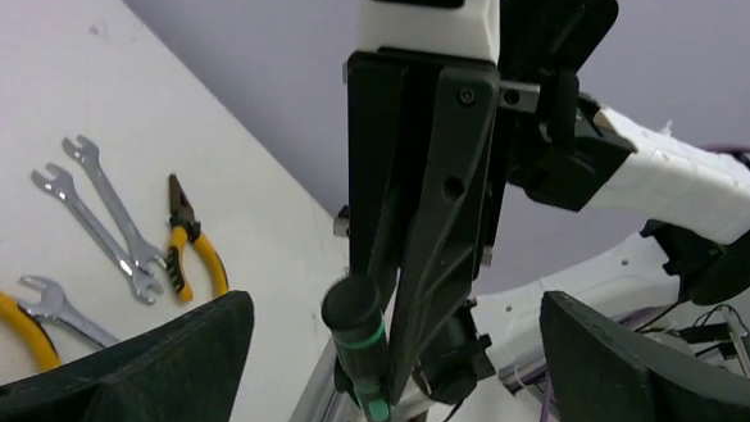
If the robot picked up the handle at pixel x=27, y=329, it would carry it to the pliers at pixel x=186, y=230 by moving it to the right in the frame.
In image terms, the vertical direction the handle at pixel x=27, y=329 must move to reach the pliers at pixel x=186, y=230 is up.
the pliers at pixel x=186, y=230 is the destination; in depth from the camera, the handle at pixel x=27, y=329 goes farther
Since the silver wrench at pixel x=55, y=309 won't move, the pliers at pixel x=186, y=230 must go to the left in the image to meet it.
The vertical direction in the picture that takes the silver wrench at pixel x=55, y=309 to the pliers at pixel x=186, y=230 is up.
